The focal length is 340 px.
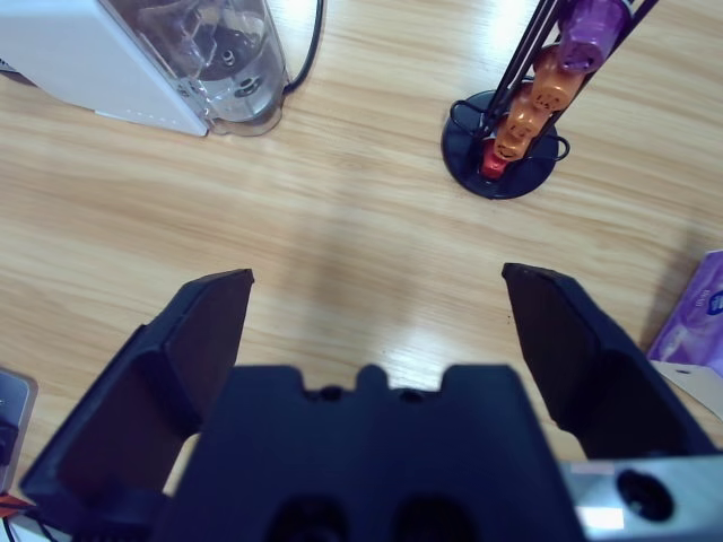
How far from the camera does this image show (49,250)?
32.6cm

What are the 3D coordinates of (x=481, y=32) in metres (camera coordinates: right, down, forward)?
(0.116, -0.268, 0.349)

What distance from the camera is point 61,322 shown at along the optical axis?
1.041 ft

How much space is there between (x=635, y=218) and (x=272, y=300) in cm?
35.9

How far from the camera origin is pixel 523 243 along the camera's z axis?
0.322 metres

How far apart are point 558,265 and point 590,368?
0.916 ft

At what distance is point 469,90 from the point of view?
1.120 feet

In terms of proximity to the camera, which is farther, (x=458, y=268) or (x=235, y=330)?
(x=458, y=268)

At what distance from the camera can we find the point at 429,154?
1.095 feet

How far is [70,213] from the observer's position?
1.083 feet

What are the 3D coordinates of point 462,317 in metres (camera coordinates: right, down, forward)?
(0.085, 0.029, 0.314)

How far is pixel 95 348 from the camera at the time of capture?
1.030 feet

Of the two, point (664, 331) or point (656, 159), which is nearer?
point (664, 331)

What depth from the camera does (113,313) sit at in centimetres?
31.8

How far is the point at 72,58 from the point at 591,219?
0.464 metres

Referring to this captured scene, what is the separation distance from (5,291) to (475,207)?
1.552ft

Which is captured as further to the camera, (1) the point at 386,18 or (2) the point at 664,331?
(1) the point at 386,18
